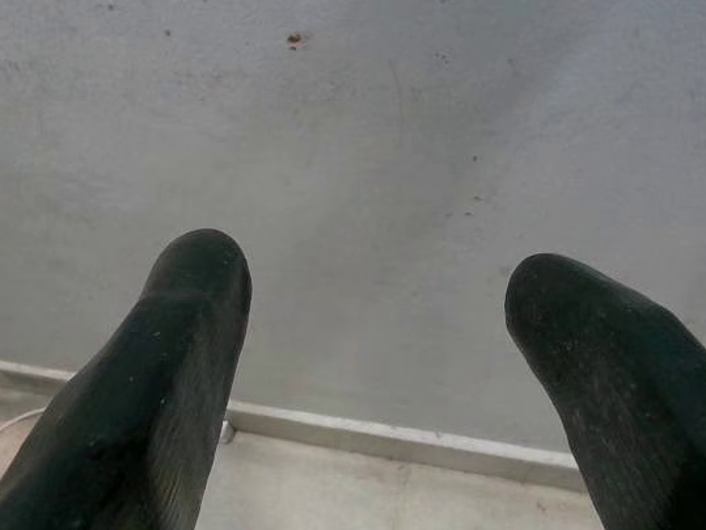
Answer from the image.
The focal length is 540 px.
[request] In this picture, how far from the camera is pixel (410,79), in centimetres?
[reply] Roughly 38.3 centimetres from the viewpoint.
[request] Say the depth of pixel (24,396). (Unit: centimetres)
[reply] The camera is 91.7 centimetres from pixel (24,396).
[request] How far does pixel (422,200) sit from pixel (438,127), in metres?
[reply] Estimated: 0.073 metres.
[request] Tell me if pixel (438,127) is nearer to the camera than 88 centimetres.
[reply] Yes
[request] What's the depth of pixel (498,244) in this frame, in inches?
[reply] About 19.0 inches.
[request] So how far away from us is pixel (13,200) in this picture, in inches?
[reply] That's 22.3 inches.
